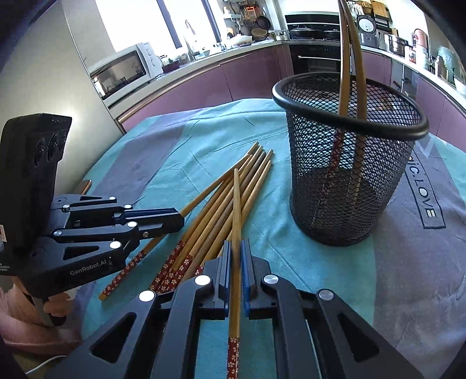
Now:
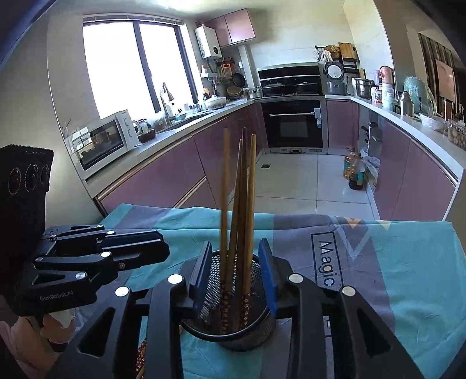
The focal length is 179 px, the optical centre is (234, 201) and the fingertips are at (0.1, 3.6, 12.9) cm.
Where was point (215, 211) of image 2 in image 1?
[269, 99]
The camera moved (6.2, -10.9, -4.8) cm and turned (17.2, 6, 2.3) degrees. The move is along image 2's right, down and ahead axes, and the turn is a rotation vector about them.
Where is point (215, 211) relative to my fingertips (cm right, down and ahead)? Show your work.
In image 1: (269, 99)
Lens distortion: too large to triangulate
Depth by eye ≈ 36.0 cm
Right of the camera = (x - centre x) * depth / focal length = (215 - 234) * 36.0 / 179 = -3.8 cm
Down from the camera = (y - centre y) * depth / focal length = (211 - 201) * 36.0 / 179 = 2.0 cm
Offset = (right, down, depth) - fingertips = (-3.8, 2.0, 36.0) - (0.1, 3.6, 12.9) = (-3.9, -1.6, 23.1) cm
Between the fingers? no
